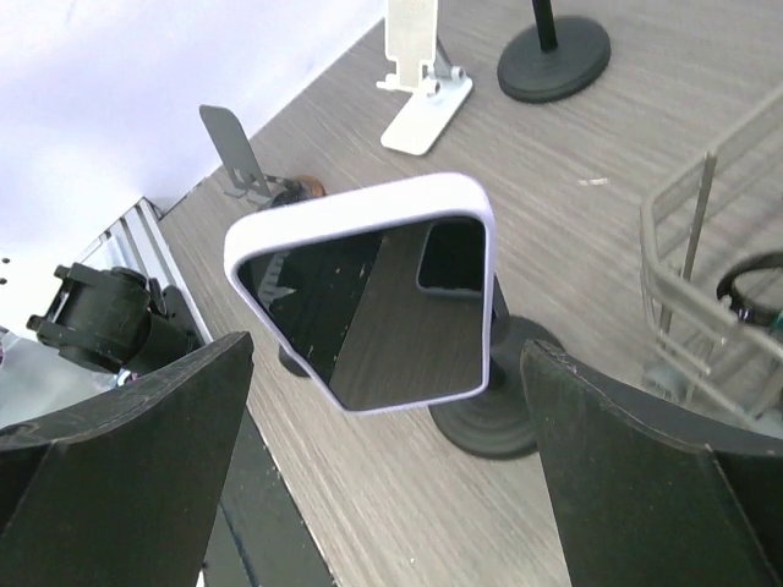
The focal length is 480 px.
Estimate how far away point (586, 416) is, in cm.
10.0
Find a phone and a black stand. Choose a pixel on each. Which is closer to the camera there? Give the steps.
Phone: pixel (453, 256), depth ≈ 14.1 cm
Black stand: pixel (556, 58), depth ≈ 47.3 cm
Compare the depths: 14.1 < 47.3
Answer: phone
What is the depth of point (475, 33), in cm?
57.0
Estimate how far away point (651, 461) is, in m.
0.075
